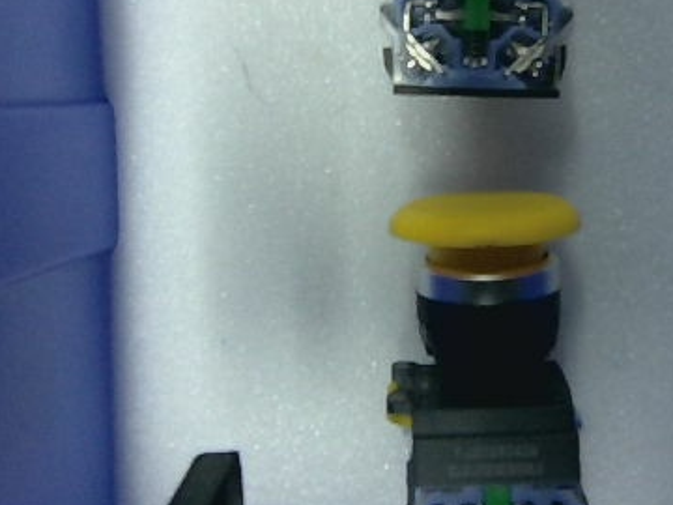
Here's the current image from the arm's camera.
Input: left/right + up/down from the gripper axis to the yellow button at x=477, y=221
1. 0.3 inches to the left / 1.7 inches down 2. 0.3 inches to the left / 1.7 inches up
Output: 2.
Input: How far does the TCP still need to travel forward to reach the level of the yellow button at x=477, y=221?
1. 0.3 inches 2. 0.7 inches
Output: 2.
